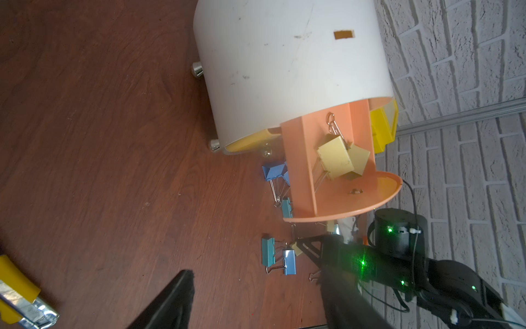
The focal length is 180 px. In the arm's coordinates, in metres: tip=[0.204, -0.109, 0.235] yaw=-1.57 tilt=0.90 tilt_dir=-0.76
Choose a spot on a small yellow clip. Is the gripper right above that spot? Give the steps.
Small yellow clip: at (297, 249)
Where the gripper would land: (155, 223)
Offset right in the image ≈ 0.312 m
Offset up in the image ≈ -0.086 m
Image right, in the arm's axes = (cos(yaw), sin(yaw)) = (cos(-1.57), sin(-1.57)) = (0.001, -1.000)
Image up, in the arm's axes = (-sin(yaw), cos(yaw)) = (1.000, 0.001)
Move = offset right × image right + offset up × image up = 0.312 × (0.001, -1.000) + (-0.086) × (1.000, 0.001) = (-0.086, -0.312) m
Target = tip + move = (0.204, -0.109) + (-0.086, -0.312) = (0.118, -0.421) m
Distance to move = √((-0.086)² + (-0.312)²) = 0.324 m
Lined up (within 0.02 m)? 0.324 ≥ 0.02, so no
